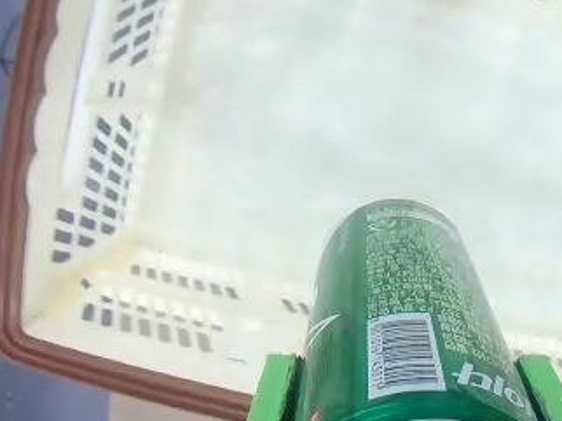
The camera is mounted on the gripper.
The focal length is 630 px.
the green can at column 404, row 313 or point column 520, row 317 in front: The green can at column 404, row 313
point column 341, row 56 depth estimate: 0.439 metres
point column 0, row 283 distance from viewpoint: 0.277 metres
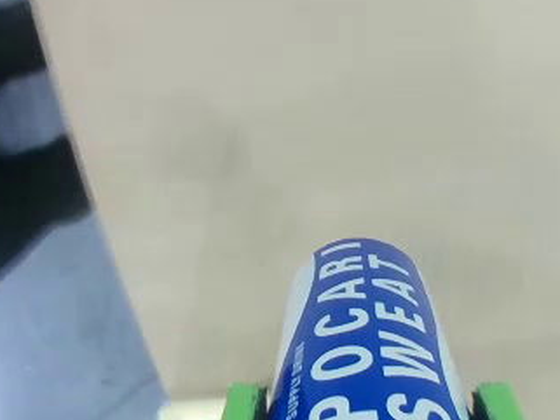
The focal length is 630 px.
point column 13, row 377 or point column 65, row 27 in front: Point column 65, row 27
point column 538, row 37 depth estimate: 0.386 metres
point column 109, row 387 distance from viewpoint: 1.683 metres
